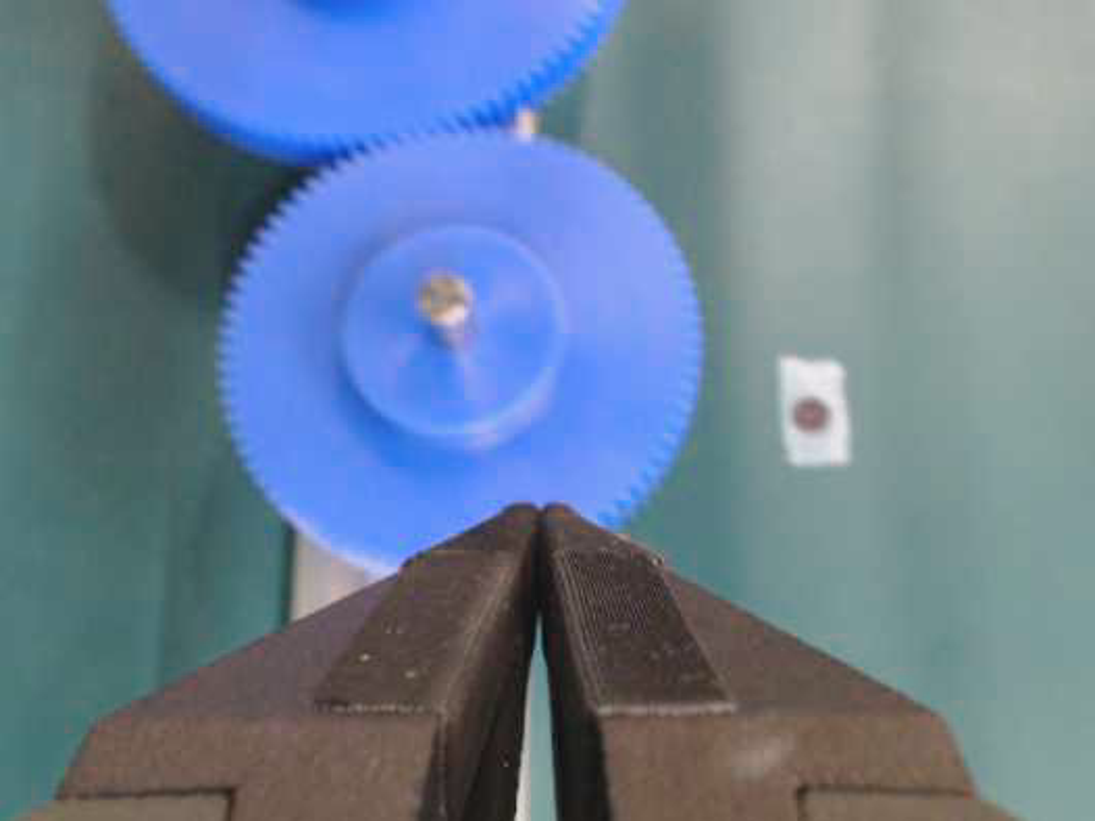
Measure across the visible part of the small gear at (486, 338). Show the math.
Actual size ≈ 12.4 cm
Opposite edges: (220, 387), (695, 300)
Size in the image = √((695 − 220)² + (387 − 300)²) = 483 px
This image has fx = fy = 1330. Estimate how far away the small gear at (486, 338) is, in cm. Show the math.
Depth = focal length × actual size ÷ size in the image = 1330 × 12.4 ÷ 483 = 34.1 cm
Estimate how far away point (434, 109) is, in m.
0.358
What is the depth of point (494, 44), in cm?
36.0
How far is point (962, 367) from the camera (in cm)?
38.7
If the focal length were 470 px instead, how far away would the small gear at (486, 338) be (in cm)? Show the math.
Depth = focal length × actual size ÷ size in the image = 470 × 12.4 ÷ 483 = 12.1 cm
